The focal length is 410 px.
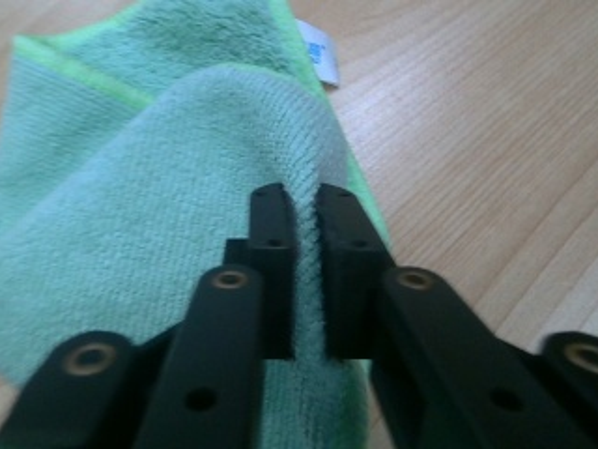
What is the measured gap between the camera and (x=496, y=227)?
15.1 cm

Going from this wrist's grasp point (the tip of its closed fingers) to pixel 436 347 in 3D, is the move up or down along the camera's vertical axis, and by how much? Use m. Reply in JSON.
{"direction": "down", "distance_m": 0.023}

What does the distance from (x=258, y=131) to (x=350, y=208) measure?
0.162 ft

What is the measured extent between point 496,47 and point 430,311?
14.4 centimetres

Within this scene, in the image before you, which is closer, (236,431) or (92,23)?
(236,431)

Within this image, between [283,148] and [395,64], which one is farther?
[395,64]

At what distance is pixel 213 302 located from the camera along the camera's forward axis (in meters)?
0.069

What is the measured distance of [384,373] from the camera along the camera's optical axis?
78 millimetres

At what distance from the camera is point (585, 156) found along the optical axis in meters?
0.159

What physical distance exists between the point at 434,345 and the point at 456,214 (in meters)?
0.100

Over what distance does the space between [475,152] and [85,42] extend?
6.29 inches

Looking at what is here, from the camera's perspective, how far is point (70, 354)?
5.8 centimetres

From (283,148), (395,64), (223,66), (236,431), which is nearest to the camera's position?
(236,431)

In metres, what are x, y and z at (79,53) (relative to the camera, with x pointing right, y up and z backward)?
(-0.088, 0.069, -0.156)

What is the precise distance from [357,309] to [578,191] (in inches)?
4.70

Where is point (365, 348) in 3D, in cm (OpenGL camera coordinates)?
(1.4, -2.6, -8.6)

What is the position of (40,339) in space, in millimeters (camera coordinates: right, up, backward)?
(-82, -37, -123)

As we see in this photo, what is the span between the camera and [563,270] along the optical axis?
5.84 inches

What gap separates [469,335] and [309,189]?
5.7 cm

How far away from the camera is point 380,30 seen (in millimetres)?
169

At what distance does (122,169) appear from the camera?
138mm

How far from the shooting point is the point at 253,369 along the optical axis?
0.057 m

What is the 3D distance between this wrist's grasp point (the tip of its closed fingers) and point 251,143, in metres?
0.038

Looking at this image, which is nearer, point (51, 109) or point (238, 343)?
point (238, 343)

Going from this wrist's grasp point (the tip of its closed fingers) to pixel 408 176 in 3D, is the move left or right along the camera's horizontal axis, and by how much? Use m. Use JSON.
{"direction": "right", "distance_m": 0.043}

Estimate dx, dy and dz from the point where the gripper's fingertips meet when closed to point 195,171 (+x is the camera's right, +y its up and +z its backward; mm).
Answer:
(-34, 14, -32)

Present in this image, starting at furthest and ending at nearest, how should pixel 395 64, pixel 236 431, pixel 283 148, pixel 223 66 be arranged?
1. pixel 395 64
2. pixel 223 66
3. pixel 283 148
4. pixel 236 431
